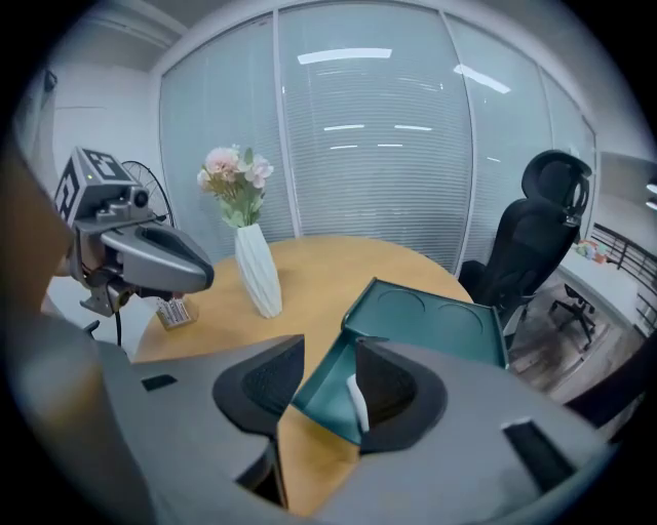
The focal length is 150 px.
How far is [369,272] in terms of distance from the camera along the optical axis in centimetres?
50.4

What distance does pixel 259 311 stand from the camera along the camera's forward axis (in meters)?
0.340

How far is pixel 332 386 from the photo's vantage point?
199 mm

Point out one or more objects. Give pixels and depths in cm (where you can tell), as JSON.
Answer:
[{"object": "black high-backed swivel office chair", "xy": [539, 220]}, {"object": "round light-wood tabletop", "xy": [329, 268], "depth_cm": 55.3}]

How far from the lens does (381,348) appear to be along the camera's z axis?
0.081 meters

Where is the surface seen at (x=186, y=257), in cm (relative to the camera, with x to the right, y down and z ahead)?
(-12.8, -0.2, 10.9)

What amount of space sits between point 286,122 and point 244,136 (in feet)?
0.899

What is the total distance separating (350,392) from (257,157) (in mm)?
427

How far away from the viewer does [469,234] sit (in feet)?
2.776

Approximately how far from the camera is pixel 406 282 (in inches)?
16.87

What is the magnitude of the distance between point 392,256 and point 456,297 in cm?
28.9

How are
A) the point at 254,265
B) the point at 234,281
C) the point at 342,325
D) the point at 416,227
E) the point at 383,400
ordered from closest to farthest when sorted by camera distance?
1. the point at 383,400
2. the point at 342,325
3. the point at 254,265
4. the point at 234,281
5. the point at 416,227

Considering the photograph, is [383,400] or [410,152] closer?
[383,400]

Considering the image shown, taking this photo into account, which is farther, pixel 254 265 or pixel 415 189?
pixel 415 189

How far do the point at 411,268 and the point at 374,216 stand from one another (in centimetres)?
47.8

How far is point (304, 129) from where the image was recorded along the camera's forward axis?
2.265ft

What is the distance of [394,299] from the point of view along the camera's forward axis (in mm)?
270

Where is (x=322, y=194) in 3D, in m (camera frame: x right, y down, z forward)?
(-0.036, -0.381, 0.849)
